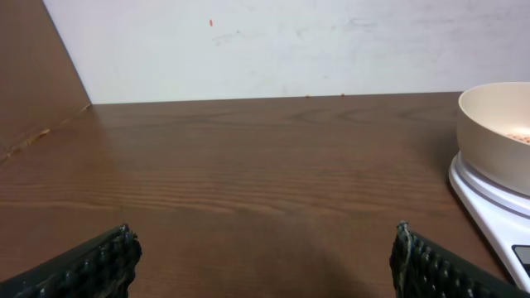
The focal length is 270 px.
[request] What is the fingertip distance to the bowl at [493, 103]? (Unit: inches)
[reply] 14.8
[request] Tell me how much farther the gripper must advance to line up with the small white digital scale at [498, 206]. (Unit: inches)
[reply] 5.6
[request] State the lateral offset of the small white digital scale with respect to the gripper tips. (Unit: inches) Count right as positive.
[reply] 9.0
